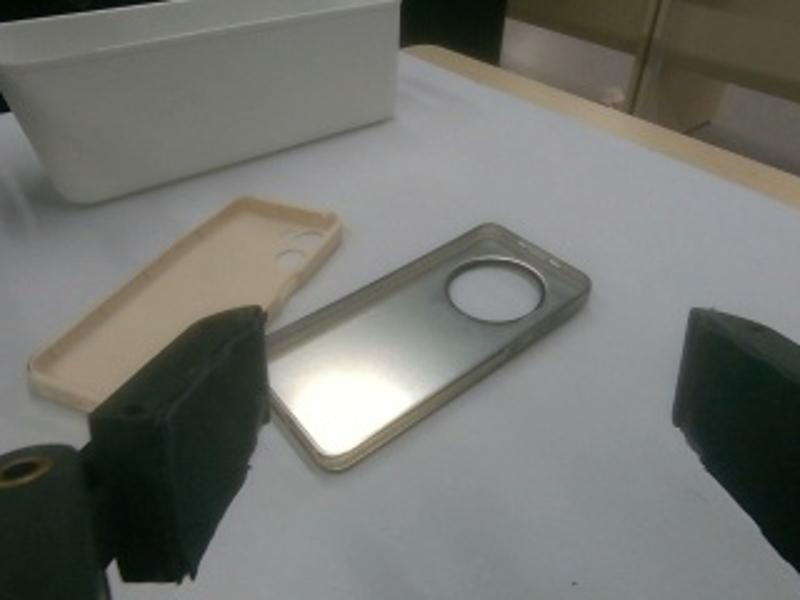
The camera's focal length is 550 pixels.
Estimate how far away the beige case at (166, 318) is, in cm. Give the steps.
Actual size ~ 17.3 cm
Endpoints: (53, 399), (319, 212)
Size in the image = sqrt((319 - 53)**2 + (399 - 212)**2) = 325 px
Distance = focal length * actual size / size in the image = 550 * 17.3 / 325 = 29.3 cm
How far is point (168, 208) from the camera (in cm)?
35.7
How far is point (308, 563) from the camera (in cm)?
18.6
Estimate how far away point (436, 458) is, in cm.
21.7
